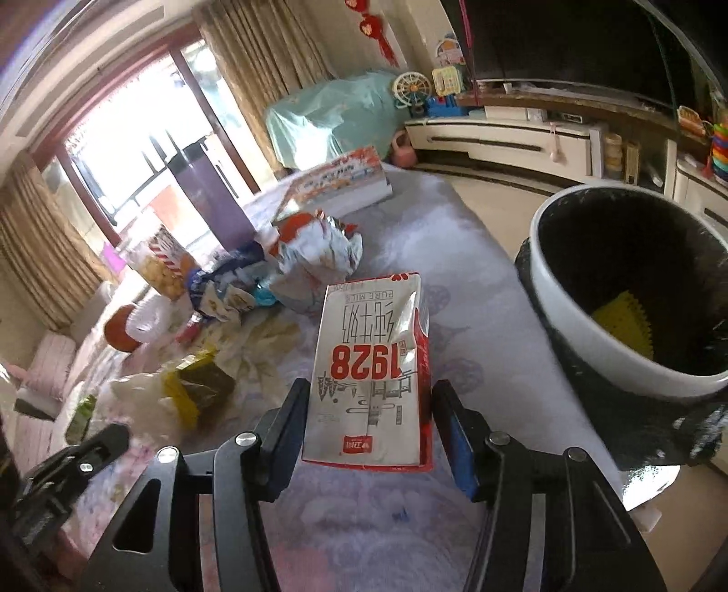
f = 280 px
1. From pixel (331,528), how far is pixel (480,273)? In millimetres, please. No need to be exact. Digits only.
177
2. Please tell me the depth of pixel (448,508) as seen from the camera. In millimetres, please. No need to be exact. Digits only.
99
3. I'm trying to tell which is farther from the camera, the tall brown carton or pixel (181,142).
Not in this picture
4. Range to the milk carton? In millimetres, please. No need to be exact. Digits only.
106
